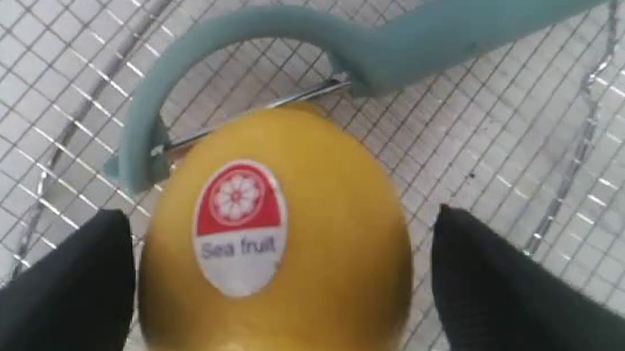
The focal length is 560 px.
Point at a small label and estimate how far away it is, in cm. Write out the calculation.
Position in the image: (241, 214)
Edge pixels: (236, 297), (244, 159)
Size in the image = √((244 - 236)² + (297 - 159)²) = 138 px
True size ≈ 2.5 cm
Distance from the camera = focal length × true size / size in the image = 560 × 2.5 / 138 = 10.1 cm
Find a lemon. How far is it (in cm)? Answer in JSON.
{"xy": [276, 269], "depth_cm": 9.8}
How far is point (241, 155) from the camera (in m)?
0.109
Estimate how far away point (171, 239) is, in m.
0.107
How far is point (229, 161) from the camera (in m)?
0.109
